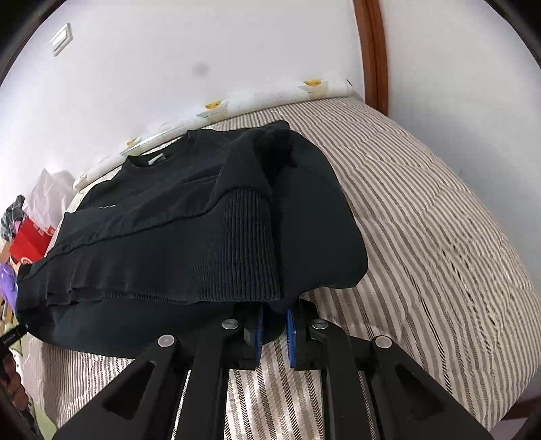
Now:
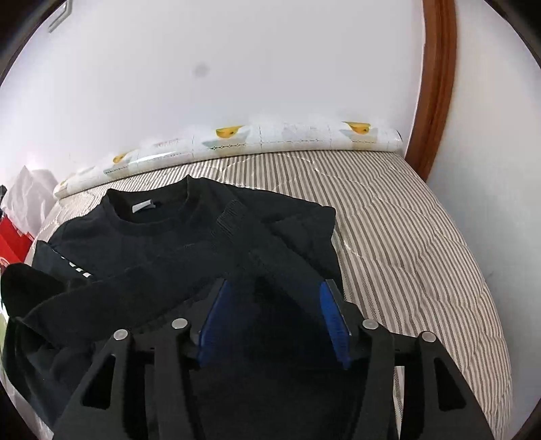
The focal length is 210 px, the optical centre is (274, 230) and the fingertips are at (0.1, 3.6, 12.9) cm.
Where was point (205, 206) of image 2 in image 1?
[201, 141]
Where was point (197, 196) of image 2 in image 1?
[195, 137]
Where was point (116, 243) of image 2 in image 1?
[136, 184]
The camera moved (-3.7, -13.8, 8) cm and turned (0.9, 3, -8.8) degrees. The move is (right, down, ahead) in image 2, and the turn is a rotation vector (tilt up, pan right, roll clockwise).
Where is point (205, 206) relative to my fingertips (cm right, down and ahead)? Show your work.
Same point in image 1: (201, 141)
Lens distortion: too large to triangulate
Estimated depth: about 23.8 cm
Right of the camera: about -8.1 cm
Down from the camera: about -2.8 cm
From the fingertips = (right, down, depth) - fingertips = (-8.1, -2.8, 23.8) - (0.1, 3.6, 12.9) = (-8.2, -6.4, 10.9) cm
Would closing now pinch that exact spot? no
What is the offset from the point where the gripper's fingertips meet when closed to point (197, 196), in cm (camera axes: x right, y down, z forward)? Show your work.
Same point in image 1: (195, 137)
Lens distortion: too large to triangulate
Estimated depth: about 24.7 cm
Right of the camera: about -9.6 cm
Down from the camera: about -4.3 cm
From the fingertips = (right, down, depth) - fingertips = (-9.6, -4.3, 24.7) - (0.1, 3.6, 12.9) = (-9.7, -7.9, 11.8) cm
Would closing now pinch that exact spot? no
